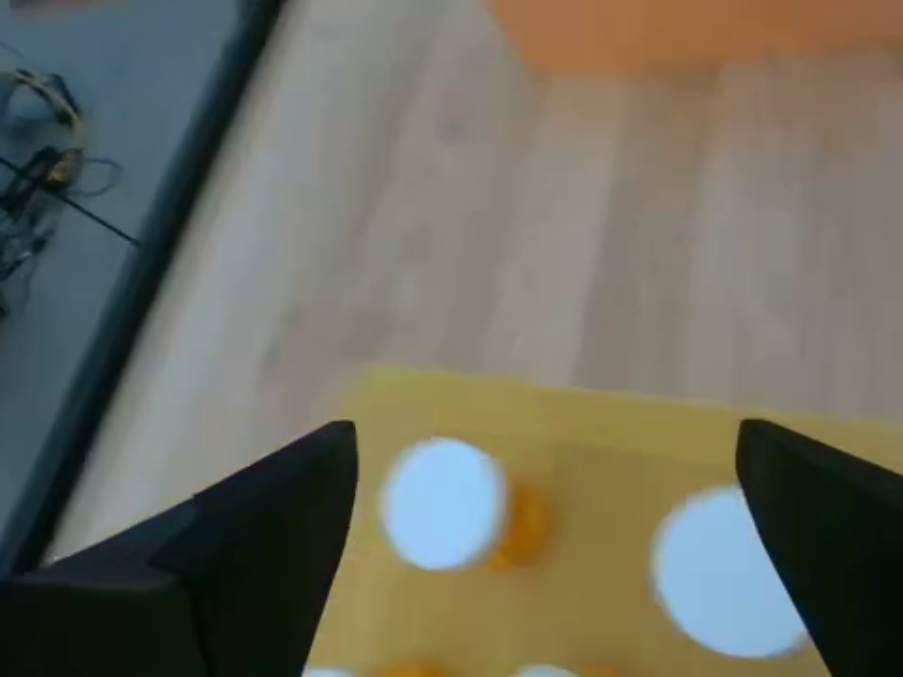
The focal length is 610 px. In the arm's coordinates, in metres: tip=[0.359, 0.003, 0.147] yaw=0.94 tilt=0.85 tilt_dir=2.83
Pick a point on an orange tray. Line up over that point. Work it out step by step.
Orange tray: pixel (755, 29)
Going straight down, the gripper lands at: (655, 551)
Offset right in the image ≈ 0.076 m
Offset up in the image ≈ 0.231 m
Image right, in the arm's axes = (cos(yaw), sin(yaw)) = (cos(0.94), sin(0.94)) = (0.590, 0.808)
Image up, in the arm's axes = (-sin(yaw), cos(yaw)) = (-0.808, 0.590)
Move = offset right × image right + offset up × image up = 0.076 × (0.590, 0.808) + 0.231 × (-0.808, 0.590) = (-0.142, 0.198) m
New position = tip + move = (0.359, 0.003) + (-0.142, 0.198) = (0.217, 0.201) m
Length of the move = √((-0.142)² + 0.198²) = 0.244 m
Lined up before the move (within 0.02 m)? 0.244 ≥ 0.02, so no
